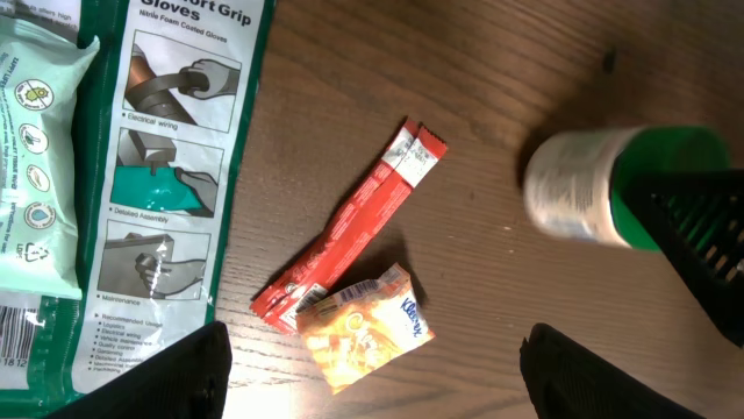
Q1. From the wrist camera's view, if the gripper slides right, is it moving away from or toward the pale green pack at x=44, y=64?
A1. away from

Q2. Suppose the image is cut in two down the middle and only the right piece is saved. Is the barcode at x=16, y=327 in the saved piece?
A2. no

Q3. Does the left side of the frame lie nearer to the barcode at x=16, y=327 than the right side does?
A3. yes

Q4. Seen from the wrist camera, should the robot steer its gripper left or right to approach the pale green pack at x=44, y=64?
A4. left

